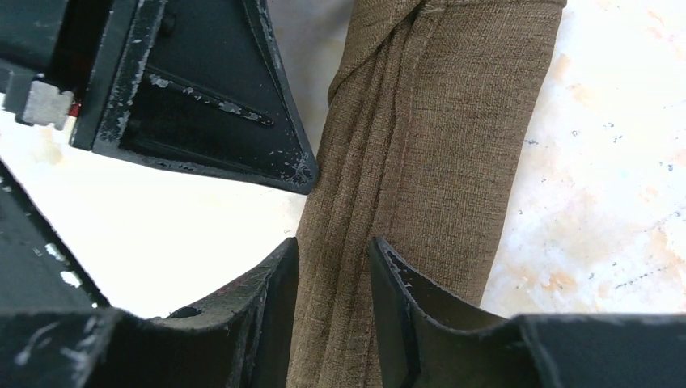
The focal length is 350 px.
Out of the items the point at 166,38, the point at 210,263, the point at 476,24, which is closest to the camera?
the point at 166,38

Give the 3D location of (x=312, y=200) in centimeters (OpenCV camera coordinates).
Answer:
(-1.4, 0.2, 16.0)

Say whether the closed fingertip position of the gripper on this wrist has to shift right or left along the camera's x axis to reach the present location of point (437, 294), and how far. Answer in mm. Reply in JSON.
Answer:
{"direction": "right", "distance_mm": 27}

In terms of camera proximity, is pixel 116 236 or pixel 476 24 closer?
pixel 476 24

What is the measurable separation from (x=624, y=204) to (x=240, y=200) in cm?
18.6

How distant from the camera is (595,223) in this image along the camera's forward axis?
6.55 inches

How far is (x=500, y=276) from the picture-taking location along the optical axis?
174mm

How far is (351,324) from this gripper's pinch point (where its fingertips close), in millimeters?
39

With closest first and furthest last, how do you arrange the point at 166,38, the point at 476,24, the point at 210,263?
the point at 166,38, the point at 476,24, the point at 210,263

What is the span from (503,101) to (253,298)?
0.127m

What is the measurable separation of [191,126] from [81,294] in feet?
0.487

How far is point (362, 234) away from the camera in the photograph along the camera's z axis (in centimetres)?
15.5

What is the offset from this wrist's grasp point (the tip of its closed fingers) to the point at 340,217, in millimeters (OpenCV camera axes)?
(3, -11, 6)

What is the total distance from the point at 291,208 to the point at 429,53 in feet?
0.317

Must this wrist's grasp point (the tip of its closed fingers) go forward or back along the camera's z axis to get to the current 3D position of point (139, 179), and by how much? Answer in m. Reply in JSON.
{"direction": "forward", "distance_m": 0.031}

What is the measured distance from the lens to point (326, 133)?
0.519 ft

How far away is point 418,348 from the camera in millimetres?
60

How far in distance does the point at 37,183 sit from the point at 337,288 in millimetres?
170

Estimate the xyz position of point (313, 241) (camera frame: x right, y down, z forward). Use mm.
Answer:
(-14, 20, 159)

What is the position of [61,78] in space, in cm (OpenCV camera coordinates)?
(-6.6, -2.7, 8.1)

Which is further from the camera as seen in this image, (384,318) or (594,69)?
(594,69)

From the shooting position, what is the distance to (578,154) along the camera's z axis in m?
0.162

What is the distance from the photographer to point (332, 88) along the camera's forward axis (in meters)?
0.158

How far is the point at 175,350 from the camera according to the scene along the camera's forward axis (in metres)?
0.043

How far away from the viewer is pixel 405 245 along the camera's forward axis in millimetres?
157

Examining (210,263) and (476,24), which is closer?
(476,24)

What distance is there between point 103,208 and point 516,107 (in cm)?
20.9
